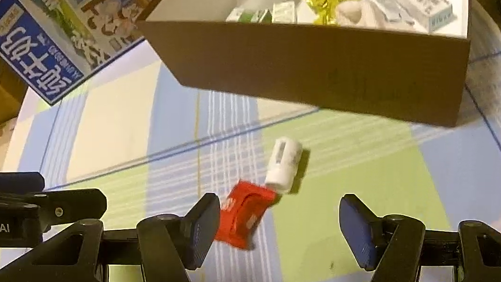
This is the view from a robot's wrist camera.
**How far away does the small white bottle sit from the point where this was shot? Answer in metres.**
The camera is 0.317 m from the small white bottle.

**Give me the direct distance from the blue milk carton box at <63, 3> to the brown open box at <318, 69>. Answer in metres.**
About 0.393 m apart.

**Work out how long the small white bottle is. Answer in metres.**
My estimate is 0.051 m.

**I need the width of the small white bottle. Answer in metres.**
About 0.027 m across.

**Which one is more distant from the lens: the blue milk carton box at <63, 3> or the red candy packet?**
The blue milk carton box is farther.

